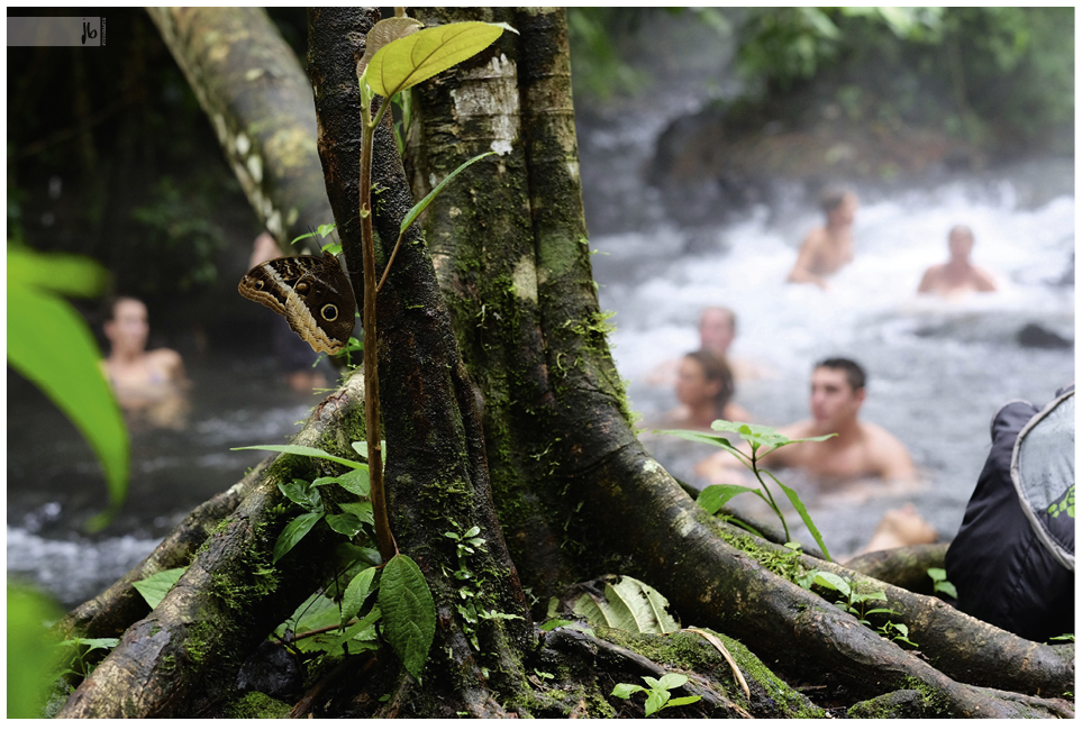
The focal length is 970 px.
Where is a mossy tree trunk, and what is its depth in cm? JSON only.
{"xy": [544, 454], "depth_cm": 75.8}
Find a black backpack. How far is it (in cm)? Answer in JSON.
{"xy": [1020, 523], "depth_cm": 85.9}
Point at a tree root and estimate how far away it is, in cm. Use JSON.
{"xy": [223, 596], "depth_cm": 62.3}
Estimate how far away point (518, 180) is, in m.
0.798
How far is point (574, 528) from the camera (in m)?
0.763
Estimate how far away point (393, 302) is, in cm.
61.0
